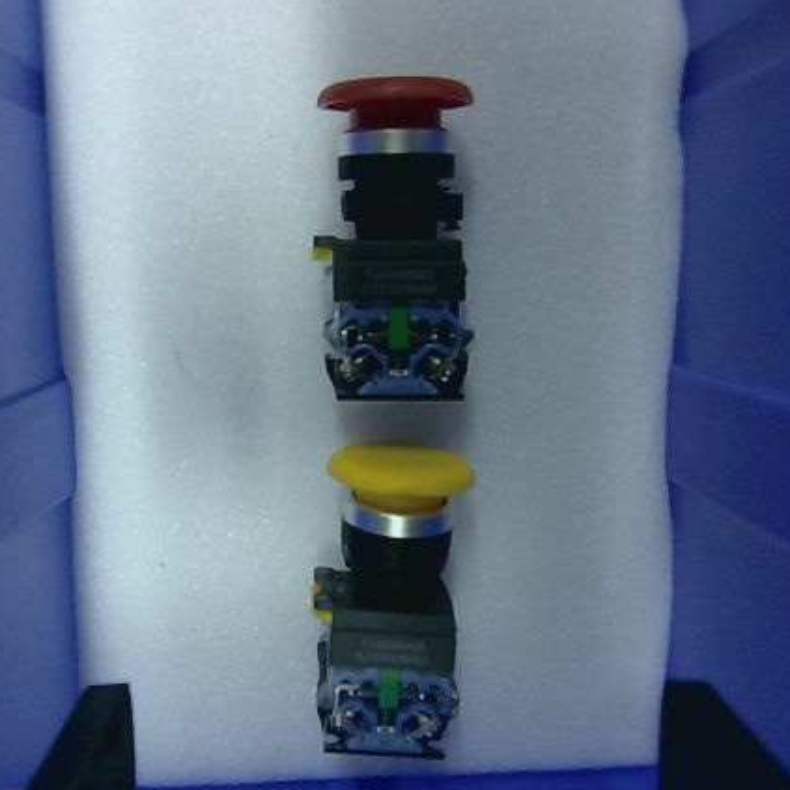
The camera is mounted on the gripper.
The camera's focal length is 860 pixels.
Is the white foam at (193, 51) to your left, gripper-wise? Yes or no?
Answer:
yes
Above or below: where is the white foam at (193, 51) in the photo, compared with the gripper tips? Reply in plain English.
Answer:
The white foam at (193, 51) appears above the gripper tips in the photo.
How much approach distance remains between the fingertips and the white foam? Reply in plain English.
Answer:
The forward distance from the fingertips along the gripper's axis to the white foam is 2.9 inches.
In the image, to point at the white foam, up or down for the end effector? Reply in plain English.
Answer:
Seen from the hand camera, aiming at the white foam calls for a shift up.
